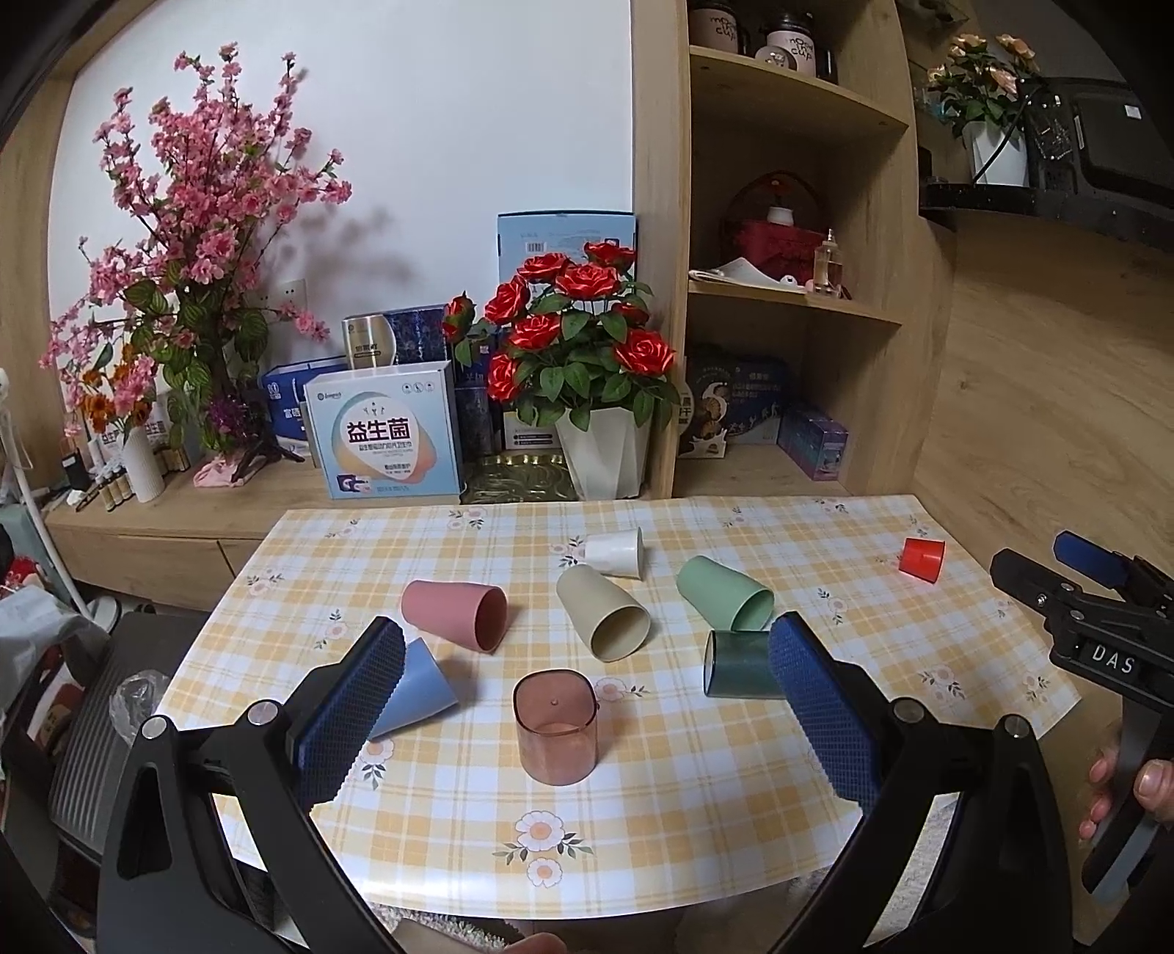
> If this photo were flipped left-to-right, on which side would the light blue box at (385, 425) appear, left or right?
right
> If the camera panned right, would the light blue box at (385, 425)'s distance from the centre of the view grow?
yes
